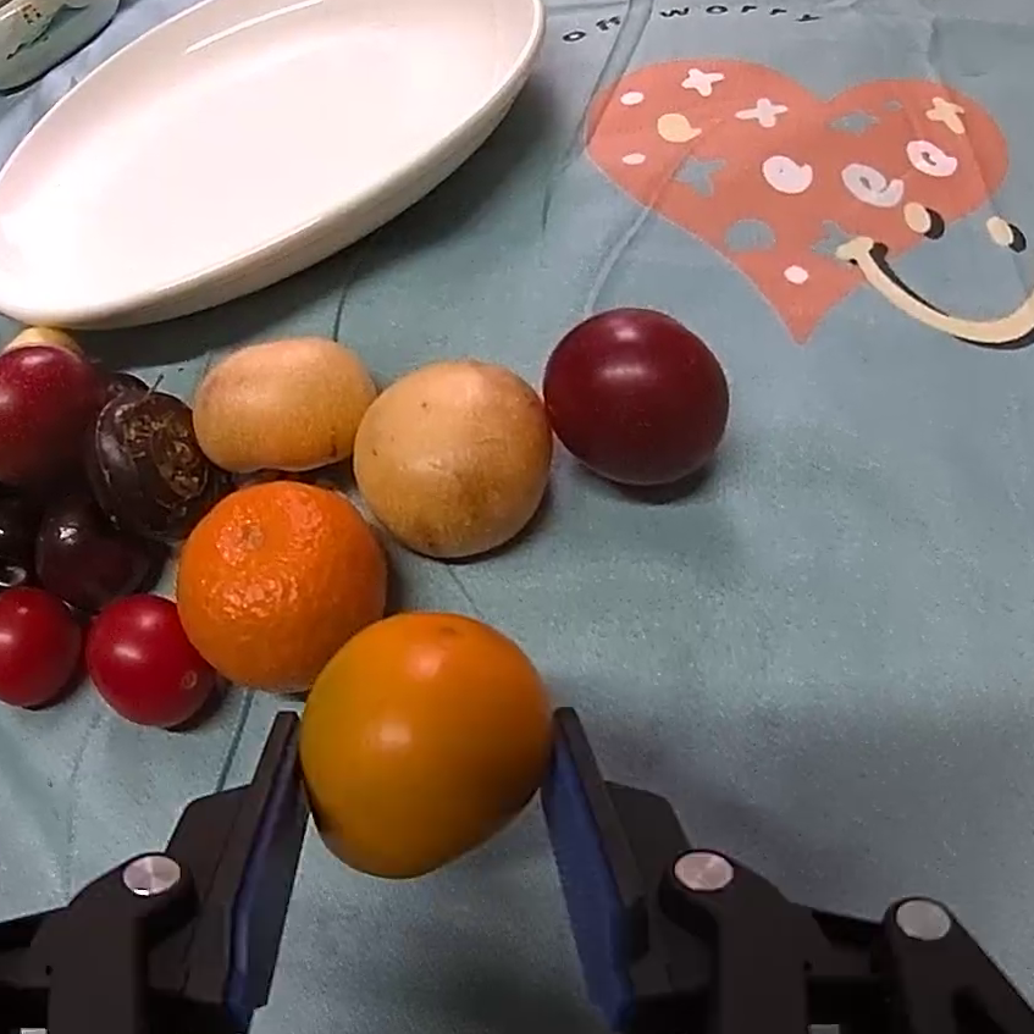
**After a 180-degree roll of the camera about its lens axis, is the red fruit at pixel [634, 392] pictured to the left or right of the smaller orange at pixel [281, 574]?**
Left.

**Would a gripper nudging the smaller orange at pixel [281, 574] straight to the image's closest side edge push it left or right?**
Left.

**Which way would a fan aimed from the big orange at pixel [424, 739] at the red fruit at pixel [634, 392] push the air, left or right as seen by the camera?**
Right.

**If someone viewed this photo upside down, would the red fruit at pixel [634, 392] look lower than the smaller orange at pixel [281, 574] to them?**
Yes.

